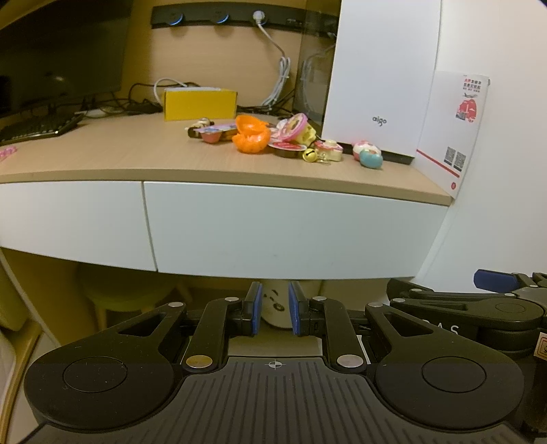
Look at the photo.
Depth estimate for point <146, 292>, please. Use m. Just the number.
0.707
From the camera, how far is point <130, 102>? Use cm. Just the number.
69.4
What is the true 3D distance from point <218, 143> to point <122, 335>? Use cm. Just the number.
37.6
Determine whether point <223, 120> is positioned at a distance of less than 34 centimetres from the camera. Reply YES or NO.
NO.
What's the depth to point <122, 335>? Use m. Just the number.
0.064
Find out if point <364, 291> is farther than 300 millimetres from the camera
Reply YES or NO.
YES.
